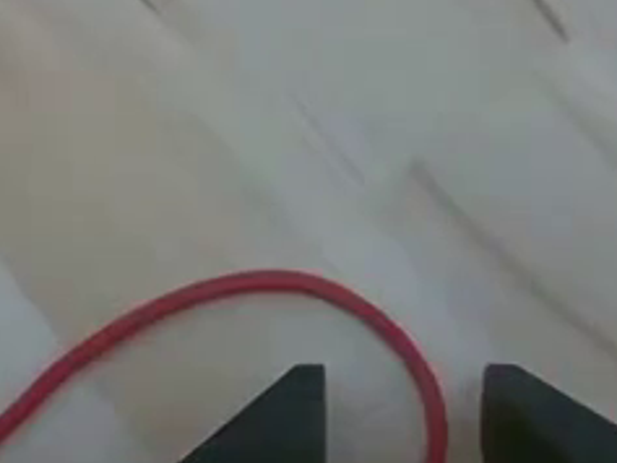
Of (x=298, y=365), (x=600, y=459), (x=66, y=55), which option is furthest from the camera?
(x=66, y=55)

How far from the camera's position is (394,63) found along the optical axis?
0.127m

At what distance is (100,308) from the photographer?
11.5 cm

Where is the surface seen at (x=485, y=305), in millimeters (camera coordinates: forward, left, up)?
(117, -25, -10)

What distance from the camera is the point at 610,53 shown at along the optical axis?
0.129m

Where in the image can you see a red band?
[19,407]

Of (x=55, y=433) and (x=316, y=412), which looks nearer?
(x=316, y=412)

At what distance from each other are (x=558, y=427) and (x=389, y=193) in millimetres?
46

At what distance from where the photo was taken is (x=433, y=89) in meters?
0.126

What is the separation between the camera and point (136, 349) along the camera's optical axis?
0.114 m

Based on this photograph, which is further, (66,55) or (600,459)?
(66,55)

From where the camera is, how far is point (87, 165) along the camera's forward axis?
0.397 ft

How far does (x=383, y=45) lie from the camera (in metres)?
0.128

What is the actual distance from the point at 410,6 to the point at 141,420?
0.072m

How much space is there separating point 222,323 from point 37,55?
4.9 centimetres

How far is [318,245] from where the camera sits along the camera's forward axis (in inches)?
4.68

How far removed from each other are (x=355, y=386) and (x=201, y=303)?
2.4 centimetres

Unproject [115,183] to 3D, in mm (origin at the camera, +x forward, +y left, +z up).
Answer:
(120, 27, 7)
